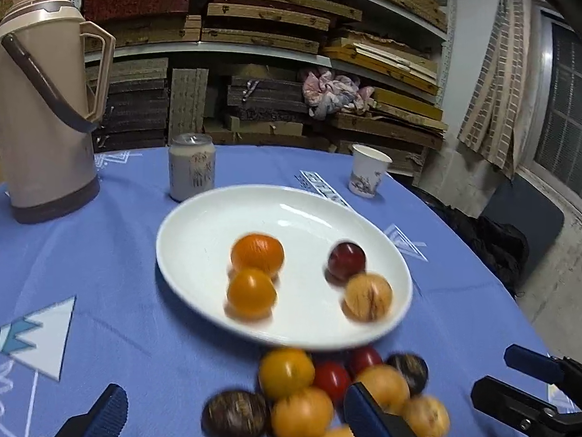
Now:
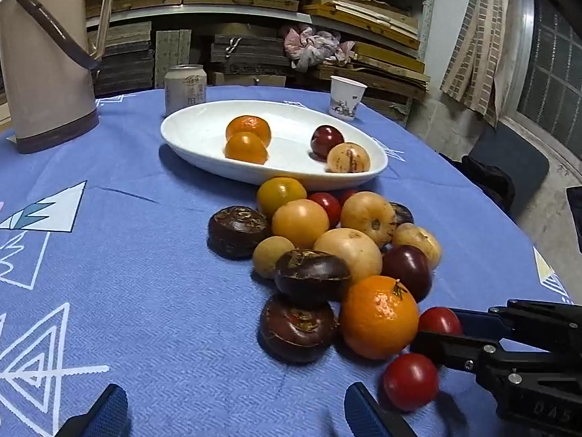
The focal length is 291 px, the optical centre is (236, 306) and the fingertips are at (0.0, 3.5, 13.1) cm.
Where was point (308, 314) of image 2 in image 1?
out of view
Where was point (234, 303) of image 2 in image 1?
out of view
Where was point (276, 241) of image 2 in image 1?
out of view
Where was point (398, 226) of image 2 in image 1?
[409, 404]
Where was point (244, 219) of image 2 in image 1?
[241, 412]
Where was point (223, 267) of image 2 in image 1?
out of view
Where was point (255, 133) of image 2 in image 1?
[264, 268]
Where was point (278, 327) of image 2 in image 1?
out of view
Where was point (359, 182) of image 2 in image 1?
[377, 337]
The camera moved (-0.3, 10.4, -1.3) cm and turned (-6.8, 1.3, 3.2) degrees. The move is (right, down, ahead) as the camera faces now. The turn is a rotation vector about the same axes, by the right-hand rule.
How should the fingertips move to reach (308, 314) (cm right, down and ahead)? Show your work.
In image 1: out of view, so can't triangulate
Depth by eye: about 14.3 cm
Right of the camera = (x - centre x) * depth / focal length = (308 - 236) * 14.3 / 291 = 3.5 cm
Down from the camera = (y - centre y) * depth / focal length = (314 - 306) * 14.3 / 291 = 0.4 cm
From the fingertips = (right, down, depth) - fingertips = (3.5, 0.4, 14.3) - (0.0, 3.5, 13.1) = (3.5, -3.1, 1.2) cm
If I closed now, would that point be between the fingertips? no
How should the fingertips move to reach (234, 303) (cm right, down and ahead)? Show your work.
In image 1: out of view, so can't triangulate
Depth by eye: about 17.1 cm
Right of the camera = (x - centre x) * depth / focal length = (234 - 236) * 17.1 / 291 = -0.1 cm
Down from the camera = (y - centre y) * depth / focal length = (303 - 306) * 17.1 / 291 = -0.2 cm
From the fingertips = (right, down, depth) - fingertips = (-0.1, -0.2, 17.1) - (0.0, 3.5, 13.1) = (-0.1, -3.7, 4.0) cm
If I closed now, would that point be between the fingertips? no
